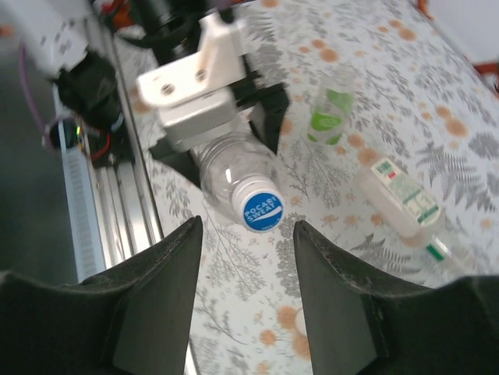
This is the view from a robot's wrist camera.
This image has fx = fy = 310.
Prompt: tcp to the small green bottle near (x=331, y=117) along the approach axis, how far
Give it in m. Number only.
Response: 0.303

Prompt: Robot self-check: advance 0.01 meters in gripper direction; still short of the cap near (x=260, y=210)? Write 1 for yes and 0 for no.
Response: 1

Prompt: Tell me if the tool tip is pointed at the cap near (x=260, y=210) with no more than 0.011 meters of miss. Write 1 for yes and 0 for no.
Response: 0

